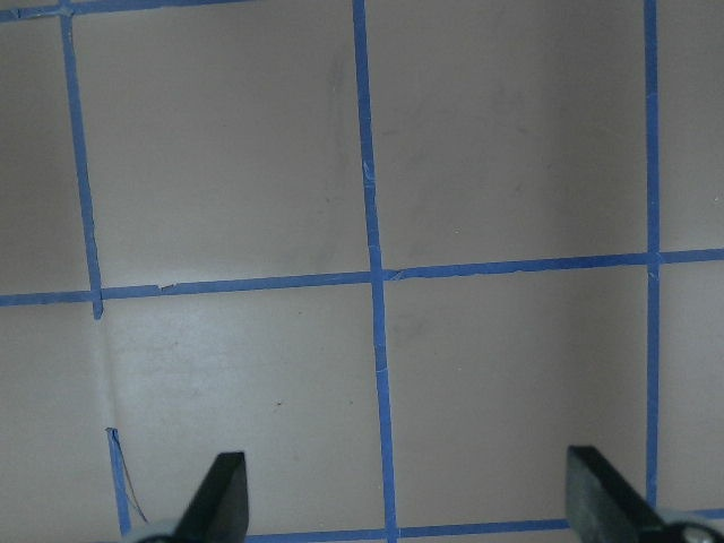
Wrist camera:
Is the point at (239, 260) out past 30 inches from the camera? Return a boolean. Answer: False
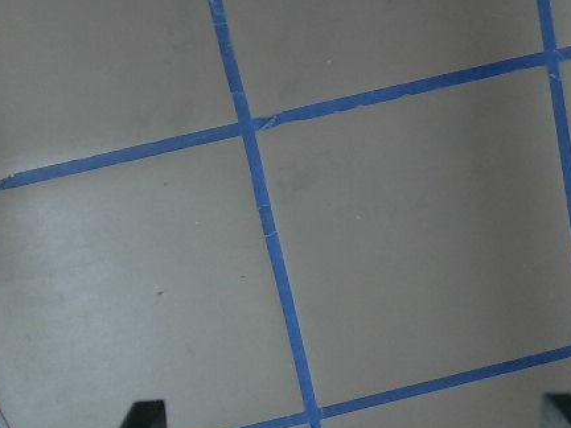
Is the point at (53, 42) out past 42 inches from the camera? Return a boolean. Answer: False
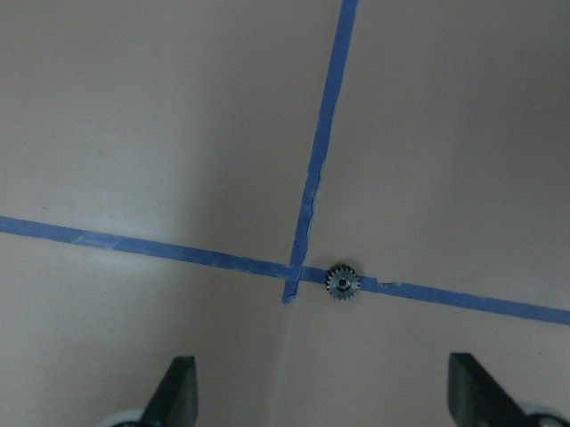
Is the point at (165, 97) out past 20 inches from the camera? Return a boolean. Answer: False
